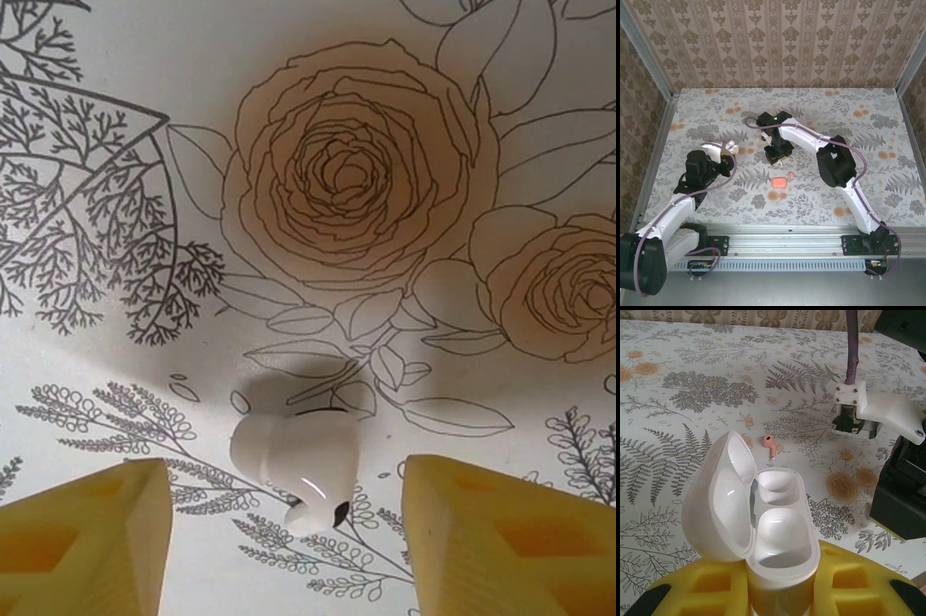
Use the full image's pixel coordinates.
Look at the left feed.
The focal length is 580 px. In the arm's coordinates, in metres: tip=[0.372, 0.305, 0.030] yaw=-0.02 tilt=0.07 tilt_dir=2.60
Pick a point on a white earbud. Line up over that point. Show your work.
White earbud: at (298, 453)
Spot straight below the gripper: (288, 462)
Gap right in the image ≈ 0.001 m
Gap up in the image ≈ 0.002 m
Image right, in the arm's axes = (cos(yaw), sin(yaw)) = (cos(-0.02), sin(-0.02)) = (1.000, -0.020)
Image up, in the arm's axes = (-sin(yaw), cos(yaw)) = (0.020, 1.000)
Move = gap right × image right + gap up × image up = 0.001 × (1.000, -0.020) + 0.002 × (0.020, 1.000) = (0.001, 0.002) m
Goal = tip + move = (0.372, 0.305) + (0.001, 0.002) = (0.373, 0.307) m
Length of the move = √(0.001² + 0.002²) = 0.002 m
Lined up to begin with (within 0.02 m)? 0.002 < 0.02, so yes
